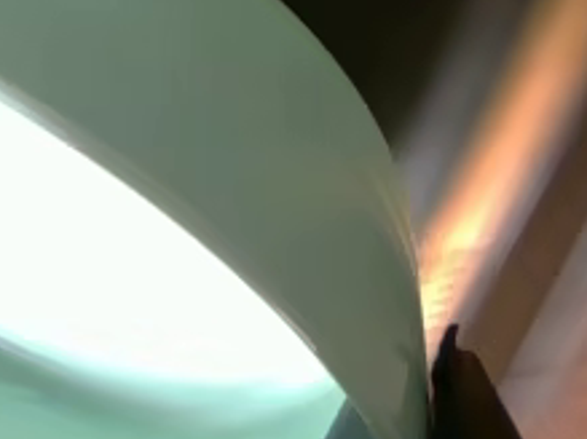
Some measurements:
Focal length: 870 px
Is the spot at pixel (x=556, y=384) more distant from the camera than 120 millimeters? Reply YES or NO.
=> YES
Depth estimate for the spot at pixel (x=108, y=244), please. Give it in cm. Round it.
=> about 13 centimeters
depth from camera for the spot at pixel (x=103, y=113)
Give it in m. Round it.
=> about 0.07 meters
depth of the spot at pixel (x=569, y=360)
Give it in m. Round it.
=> about 0.16 meters
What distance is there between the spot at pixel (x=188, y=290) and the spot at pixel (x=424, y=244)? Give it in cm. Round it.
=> about 4 centimeters
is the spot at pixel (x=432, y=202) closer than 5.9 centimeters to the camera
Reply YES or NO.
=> NO
